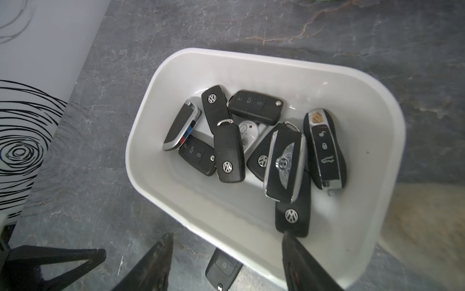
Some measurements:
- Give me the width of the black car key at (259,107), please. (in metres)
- 0.033 m
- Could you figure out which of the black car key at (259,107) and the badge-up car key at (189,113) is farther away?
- The badge-up car key
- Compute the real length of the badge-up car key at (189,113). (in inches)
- 2.8 in
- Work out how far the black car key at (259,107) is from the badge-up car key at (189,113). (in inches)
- 3.8 in
